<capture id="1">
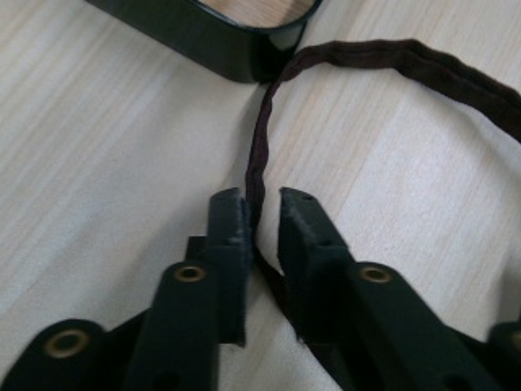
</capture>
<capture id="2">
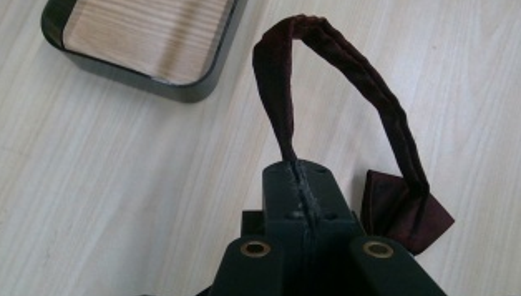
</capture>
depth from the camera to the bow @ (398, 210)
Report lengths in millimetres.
202
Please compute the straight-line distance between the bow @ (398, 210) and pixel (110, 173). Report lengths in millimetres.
170
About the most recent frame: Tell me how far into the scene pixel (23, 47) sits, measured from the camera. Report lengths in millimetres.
228
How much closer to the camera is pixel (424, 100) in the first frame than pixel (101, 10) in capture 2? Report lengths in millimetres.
89
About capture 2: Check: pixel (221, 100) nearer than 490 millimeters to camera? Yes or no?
Yes
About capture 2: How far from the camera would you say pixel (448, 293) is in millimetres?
211
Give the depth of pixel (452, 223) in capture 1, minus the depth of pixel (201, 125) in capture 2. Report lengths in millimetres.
-97
